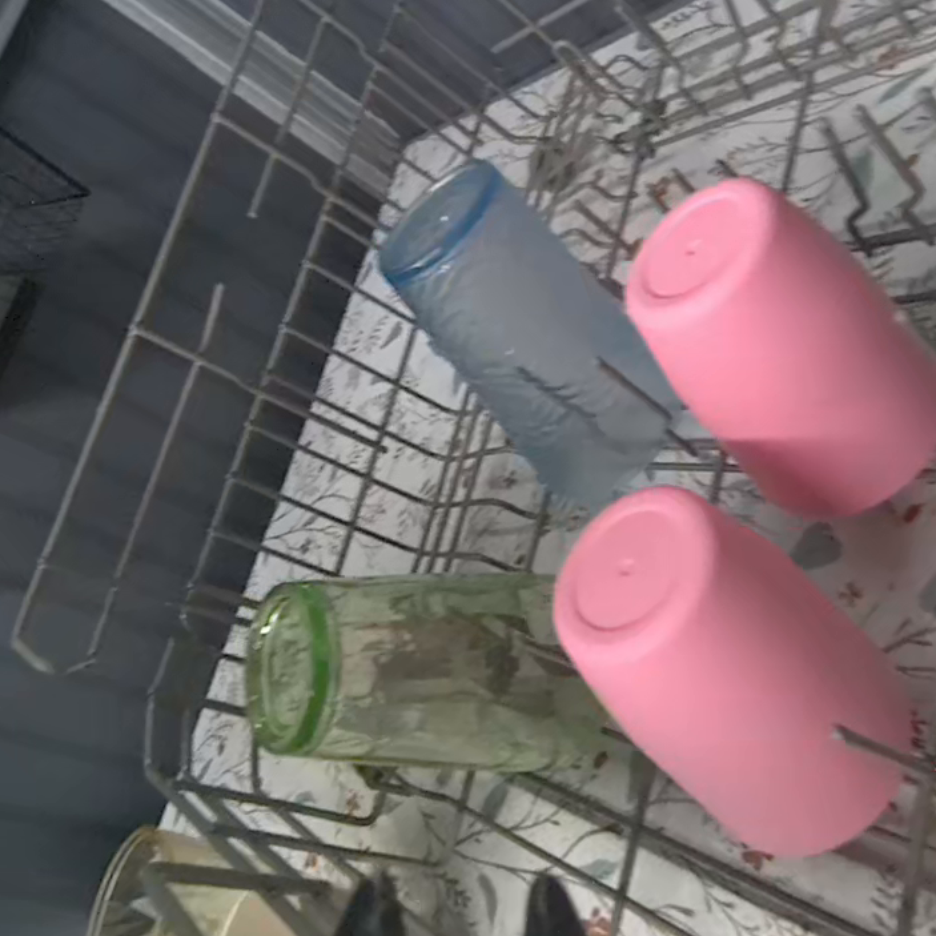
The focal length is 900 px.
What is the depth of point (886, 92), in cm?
45.1
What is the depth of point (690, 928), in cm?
35.9
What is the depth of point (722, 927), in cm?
35.0
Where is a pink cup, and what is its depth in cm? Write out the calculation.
Location: (722, 655)
Opposite edges: (650, 756), (815, 585)
Apparent size = sqrt((815 - 650)^2 + (756 - 585)^2) = 238 px
Actual size: about 6.8 cm
Depth = focal length * actual size / apparent size = 900 * 6.8 / 238 = 25.7 cm
